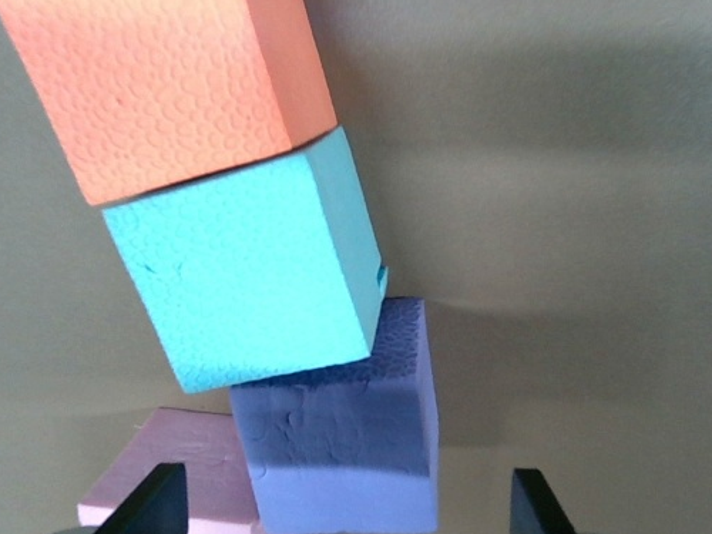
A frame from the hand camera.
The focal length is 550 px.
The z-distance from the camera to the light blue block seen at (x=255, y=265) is 14.9 cm.
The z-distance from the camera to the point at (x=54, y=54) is 13.7 cm.
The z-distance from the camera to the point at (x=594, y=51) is 17.4 cm.
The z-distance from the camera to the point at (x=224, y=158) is 14.0 cm.
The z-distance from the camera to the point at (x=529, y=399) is 22.0 cm.
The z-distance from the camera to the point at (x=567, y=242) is 19.6 cm.
